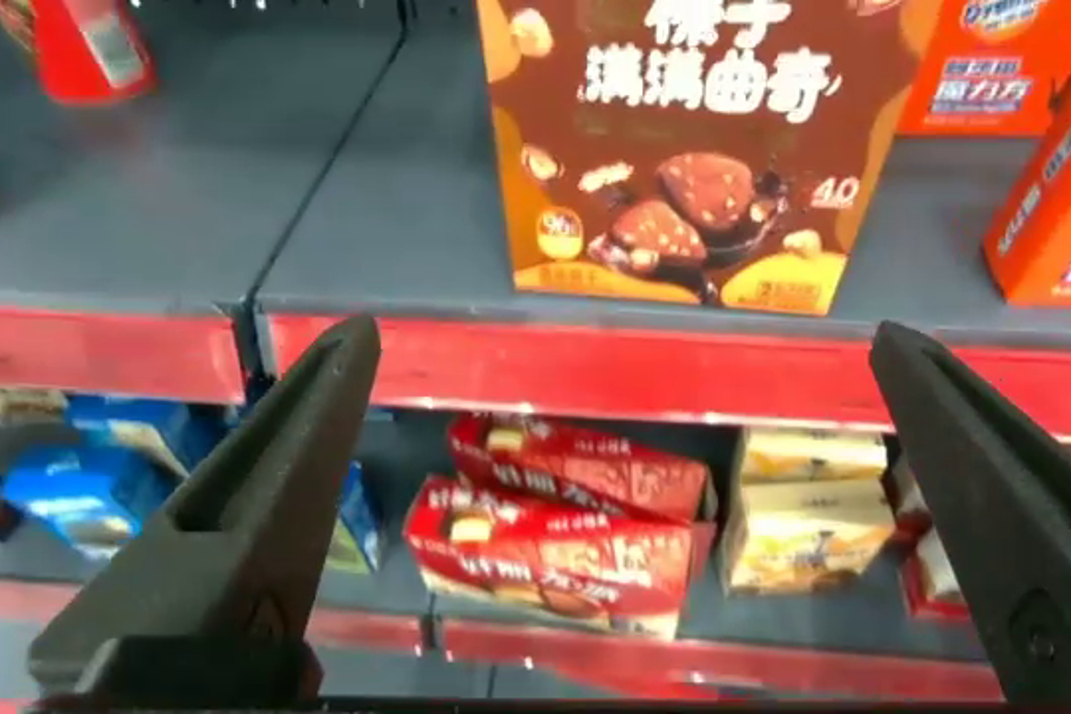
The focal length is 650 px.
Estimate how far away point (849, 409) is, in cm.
28.1
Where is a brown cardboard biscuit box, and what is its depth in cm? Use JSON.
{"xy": [695, 112], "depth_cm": 21.3}
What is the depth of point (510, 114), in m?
0.224
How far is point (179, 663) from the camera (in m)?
0.061
